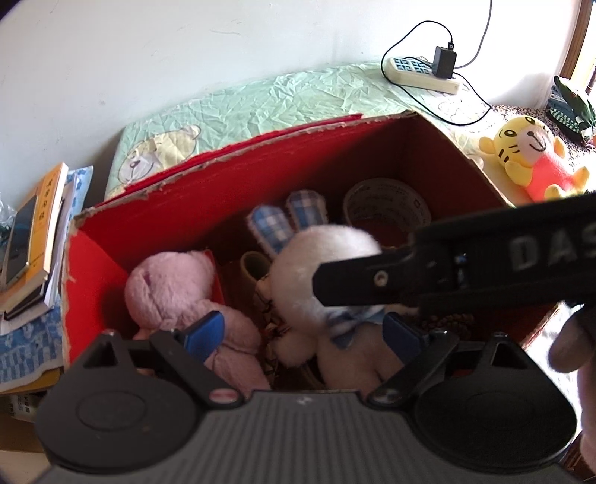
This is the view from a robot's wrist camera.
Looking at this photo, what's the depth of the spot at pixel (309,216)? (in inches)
8.4 in.
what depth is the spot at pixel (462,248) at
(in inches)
2.0 in.
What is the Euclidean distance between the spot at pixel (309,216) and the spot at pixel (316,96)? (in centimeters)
34.9 cm.
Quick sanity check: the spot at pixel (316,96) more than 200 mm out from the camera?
Yes.
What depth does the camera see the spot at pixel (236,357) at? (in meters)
0.151 m.
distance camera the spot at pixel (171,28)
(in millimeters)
342 mm.
